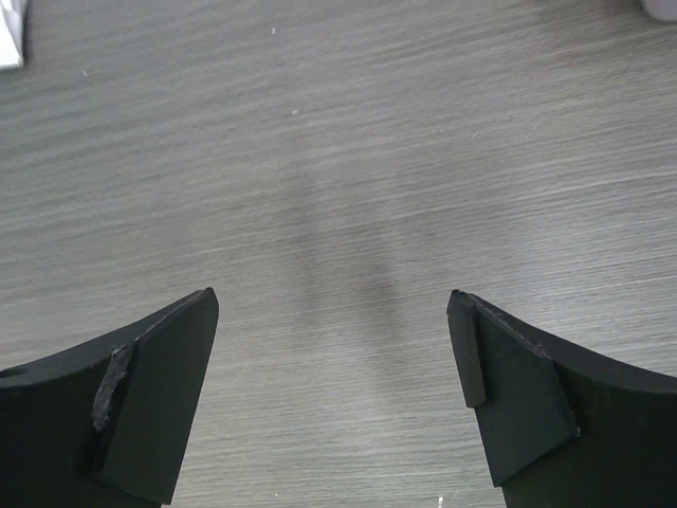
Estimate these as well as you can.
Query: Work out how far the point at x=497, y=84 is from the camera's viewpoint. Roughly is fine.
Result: roughly 273 mm
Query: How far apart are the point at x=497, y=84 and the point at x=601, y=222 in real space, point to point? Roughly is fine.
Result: roughly 112 mm
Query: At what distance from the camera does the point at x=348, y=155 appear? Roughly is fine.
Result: roughly 286 mm
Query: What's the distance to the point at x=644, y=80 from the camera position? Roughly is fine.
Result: roughly 260 mm
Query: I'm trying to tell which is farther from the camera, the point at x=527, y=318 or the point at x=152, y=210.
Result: the point at x=152, y=210
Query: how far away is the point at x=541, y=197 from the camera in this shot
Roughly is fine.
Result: roughly 266 mm
